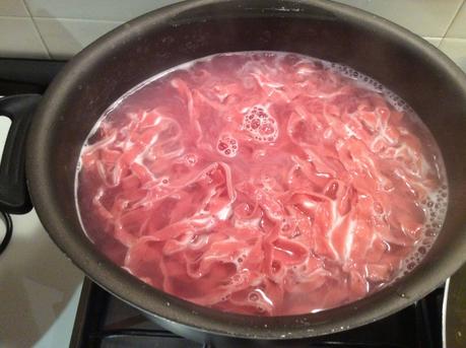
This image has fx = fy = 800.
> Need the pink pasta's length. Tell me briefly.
Along its longest axis, the pink pasta measures 22.9 centimeters.
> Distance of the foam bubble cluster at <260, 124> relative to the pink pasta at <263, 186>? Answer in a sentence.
Measured in 3D, the distance from the pink pasta at <263, 186> to the foam bubble cluster at <260, 124> is 5.1 centimeters.
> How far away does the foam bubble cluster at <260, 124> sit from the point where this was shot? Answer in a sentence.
The camera is separated from the foam bubble cluster at <260, 124> by 52.6 centimeters.
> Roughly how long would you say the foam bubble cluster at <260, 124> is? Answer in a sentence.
Physically, the foam bubble cluster at <260, 124> is about 2.6 centimeters in length.
